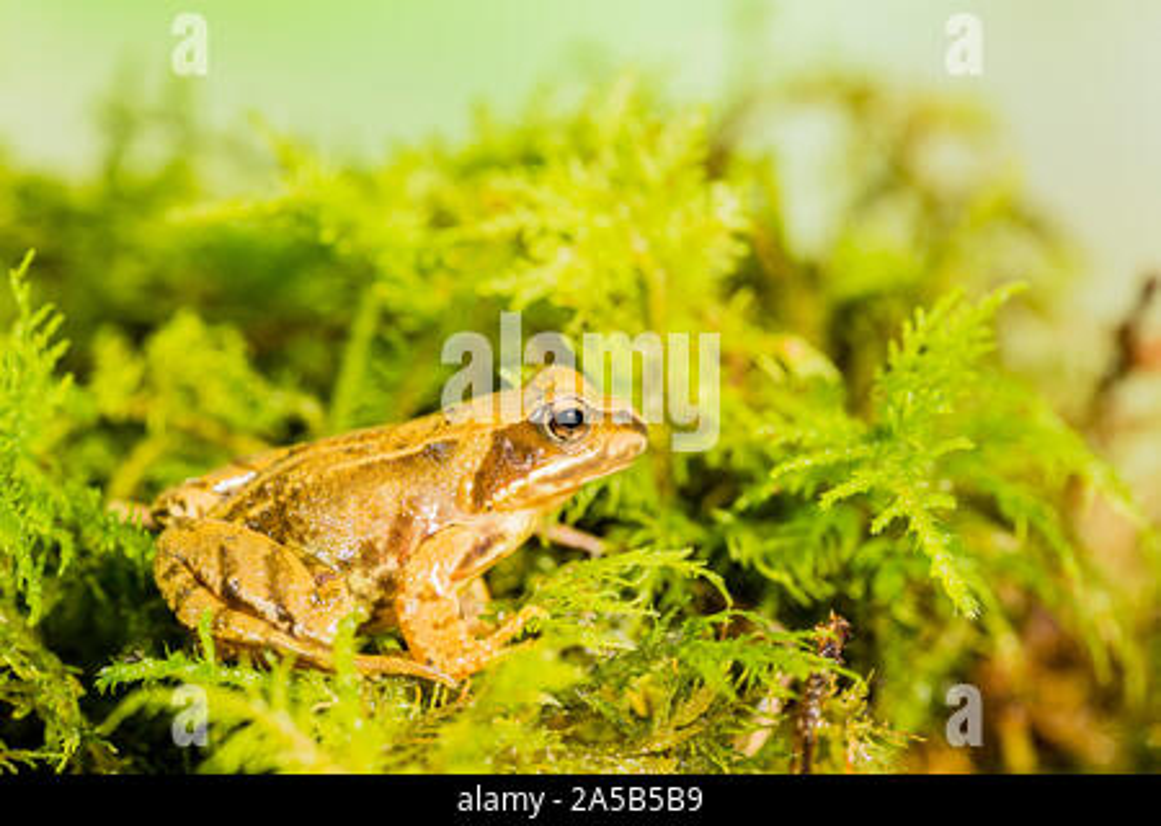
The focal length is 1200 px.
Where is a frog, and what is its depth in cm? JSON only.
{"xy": [388, 530], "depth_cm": 13.1}
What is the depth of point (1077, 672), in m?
0.17
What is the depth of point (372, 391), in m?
0.16
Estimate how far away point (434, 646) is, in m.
0.12
